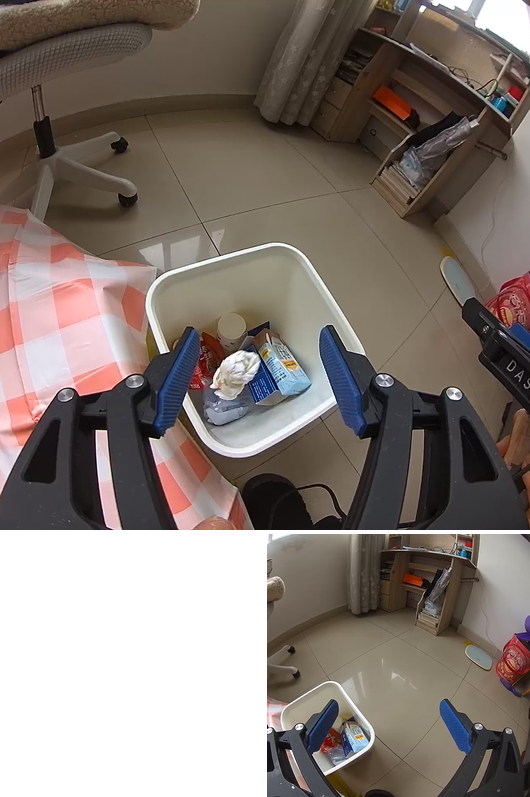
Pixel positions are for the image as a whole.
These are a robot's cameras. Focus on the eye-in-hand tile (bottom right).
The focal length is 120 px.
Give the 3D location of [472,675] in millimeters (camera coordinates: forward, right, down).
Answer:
(754, 517, 68)

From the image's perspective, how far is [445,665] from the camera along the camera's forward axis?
31.37 inches

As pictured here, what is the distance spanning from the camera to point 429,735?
0.482 m

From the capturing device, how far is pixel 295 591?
2.256 ft

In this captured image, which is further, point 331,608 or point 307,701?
point 331,608

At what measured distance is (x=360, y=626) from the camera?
1.051 metres

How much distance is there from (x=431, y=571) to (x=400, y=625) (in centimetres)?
67.0

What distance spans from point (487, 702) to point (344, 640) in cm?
110.0

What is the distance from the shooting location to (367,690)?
620 mm

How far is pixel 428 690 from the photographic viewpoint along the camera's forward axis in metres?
0.653

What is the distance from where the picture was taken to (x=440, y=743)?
454 mm

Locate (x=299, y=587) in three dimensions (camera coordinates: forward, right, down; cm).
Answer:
(69.1, -88.8, -72.5)

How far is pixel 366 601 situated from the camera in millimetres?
1081

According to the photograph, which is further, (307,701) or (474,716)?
(474,716)

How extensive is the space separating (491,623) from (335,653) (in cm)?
129.6

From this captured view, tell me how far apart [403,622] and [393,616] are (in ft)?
0.529

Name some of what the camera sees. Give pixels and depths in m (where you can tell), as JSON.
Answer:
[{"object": "red bucket", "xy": [515, 659]}, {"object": "wooden desk", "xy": [430, 585]}, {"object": "scale", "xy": [478, 657], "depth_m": 0.885}]

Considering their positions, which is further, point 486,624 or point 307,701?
point 486,624
